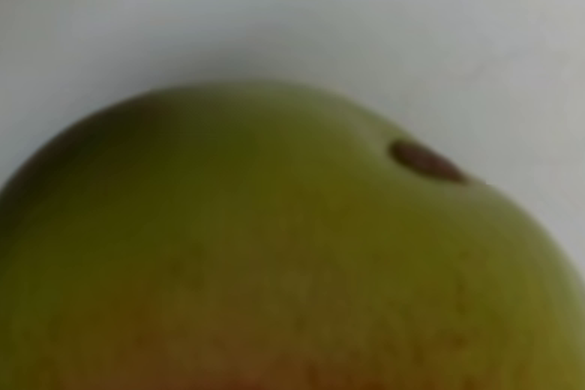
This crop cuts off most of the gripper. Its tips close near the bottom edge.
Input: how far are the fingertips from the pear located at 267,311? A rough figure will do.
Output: About 2 inches
